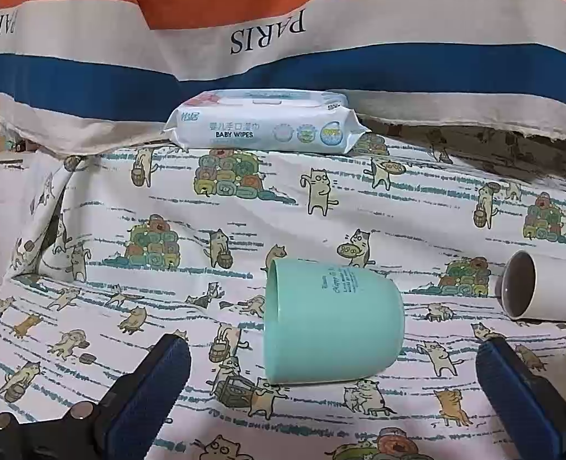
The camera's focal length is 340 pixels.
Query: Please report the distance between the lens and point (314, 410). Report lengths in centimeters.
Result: 21.1 centimetres
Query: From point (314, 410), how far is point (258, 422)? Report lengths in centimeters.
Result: 4.0 centimetres
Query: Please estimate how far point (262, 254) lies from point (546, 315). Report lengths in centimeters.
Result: 34.2 centimetres
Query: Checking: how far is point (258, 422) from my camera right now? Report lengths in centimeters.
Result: 19.8 centimetres
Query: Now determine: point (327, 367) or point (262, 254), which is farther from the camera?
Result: point (262, 254)
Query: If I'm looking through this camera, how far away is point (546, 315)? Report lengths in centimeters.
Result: 29.4 centimetres
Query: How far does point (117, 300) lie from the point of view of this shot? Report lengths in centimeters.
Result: 33.2 centimetres
